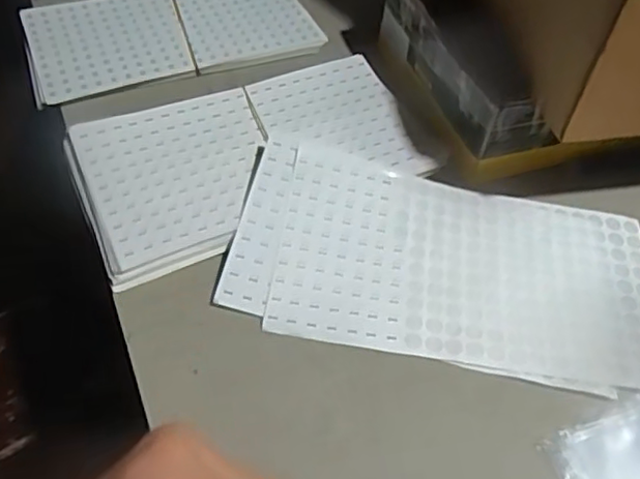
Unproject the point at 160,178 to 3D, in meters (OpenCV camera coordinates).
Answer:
(-0.107, -0.041, 0.425)

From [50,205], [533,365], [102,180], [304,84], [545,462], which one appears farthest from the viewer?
[50,205]

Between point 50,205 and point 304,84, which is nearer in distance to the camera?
point 304,84

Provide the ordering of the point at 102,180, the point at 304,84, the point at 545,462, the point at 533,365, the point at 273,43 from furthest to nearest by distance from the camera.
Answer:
1. the point at 273,43
2. the point at 304,84
3. the point at 102,180
4. the point at 533,365
5. the point at 545,462

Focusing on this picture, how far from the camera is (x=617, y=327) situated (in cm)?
39.8

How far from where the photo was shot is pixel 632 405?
0.364 meters

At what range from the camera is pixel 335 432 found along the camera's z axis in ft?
1.141

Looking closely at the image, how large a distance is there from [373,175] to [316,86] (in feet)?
0.342

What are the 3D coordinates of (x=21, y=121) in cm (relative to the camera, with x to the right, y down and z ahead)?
(-47.6, -18.8, 99.5)

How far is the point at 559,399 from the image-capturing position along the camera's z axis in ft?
1.192

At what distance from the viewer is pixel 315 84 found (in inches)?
19.45

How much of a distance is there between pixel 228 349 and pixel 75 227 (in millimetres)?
793

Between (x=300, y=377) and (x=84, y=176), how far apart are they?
0.198 metres

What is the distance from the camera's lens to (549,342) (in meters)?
0.385

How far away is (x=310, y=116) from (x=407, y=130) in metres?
0.072

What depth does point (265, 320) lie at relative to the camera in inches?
14.95

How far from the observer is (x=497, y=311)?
39.4 cm

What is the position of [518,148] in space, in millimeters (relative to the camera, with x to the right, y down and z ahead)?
(138, -64, 455)

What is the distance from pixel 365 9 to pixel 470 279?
0.289 meters

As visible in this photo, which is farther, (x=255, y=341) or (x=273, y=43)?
(x=273, y=43)

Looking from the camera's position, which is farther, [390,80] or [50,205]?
[50,205]

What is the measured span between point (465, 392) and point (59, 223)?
87.2 cm

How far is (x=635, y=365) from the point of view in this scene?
382mm
